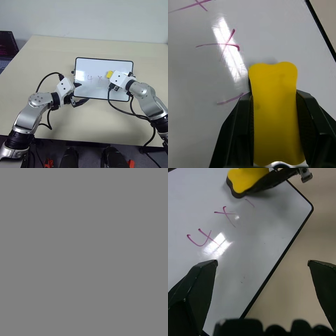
**Question:** So how far is the yellow eraser at pixel <275, 111> from the point at <304, 123>? Measure in metres. Tell me briefly.
**Answer:** 0.019 metres

**Question:** Identify the one closer to the camera: the point at <283, 68> or the point at <294, 32>. Tell me briefly.
**Answer:** Closer: the point at <283, 68>

**Question:** I want to know how far the yellow eraser at pixel <275, 111> is from the camera. Measure in metres. Tell me briefly.
**Answer:** Depth: 0.085 metres.

**Question:** Need to know how much deeper the point at <230, 28> is than the point at <304, 123>. Measure in metres. Tell me briefly.
**Answer:** By about 0.055 metres.

